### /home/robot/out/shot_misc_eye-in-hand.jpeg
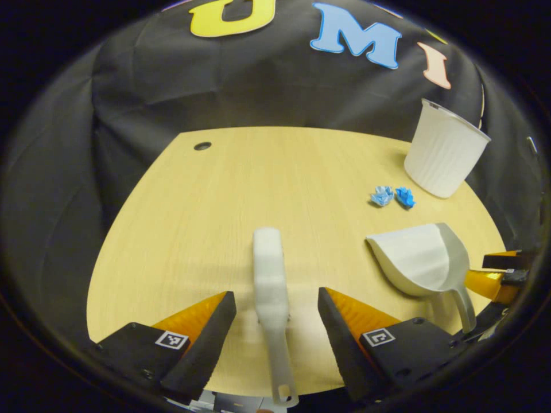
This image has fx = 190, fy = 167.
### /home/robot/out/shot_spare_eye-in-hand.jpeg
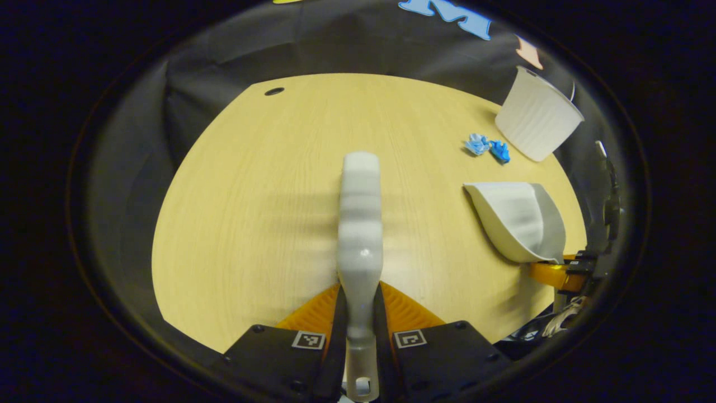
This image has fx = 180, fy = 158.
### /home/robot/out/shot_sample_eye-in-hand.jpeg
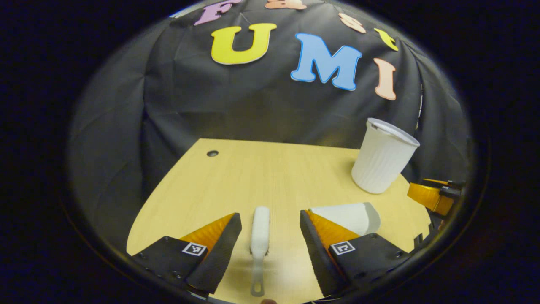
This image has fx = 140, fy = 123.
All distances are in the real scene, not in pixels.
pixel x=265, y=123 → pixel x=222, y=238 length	53.1 cm
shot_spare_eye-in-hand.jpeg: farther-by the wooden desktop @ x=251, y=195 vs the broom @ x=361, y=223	7.8 cm
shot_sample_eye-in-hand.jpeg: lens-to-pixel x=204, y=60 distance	38.0 cm
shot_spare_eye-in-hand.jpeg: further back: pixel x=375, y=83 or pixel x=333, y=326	pixel x=375, y=83
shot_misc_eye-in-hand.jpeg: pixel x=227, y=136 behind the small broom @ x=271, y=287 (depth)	38.8 cm
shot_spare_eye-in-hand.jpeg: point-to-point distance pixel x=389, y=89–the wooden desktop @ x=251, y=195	42.5 cm
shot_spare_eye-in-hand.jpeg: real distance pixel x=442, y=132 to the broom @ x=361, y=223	28.7 cm
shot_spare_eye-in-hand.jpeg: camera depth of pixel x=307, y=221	19.2 cm
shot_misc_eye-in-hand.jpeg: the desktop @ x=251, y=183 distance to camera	38.0 cm
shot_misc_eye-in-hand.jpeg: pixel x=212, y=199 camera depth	34.2 cm
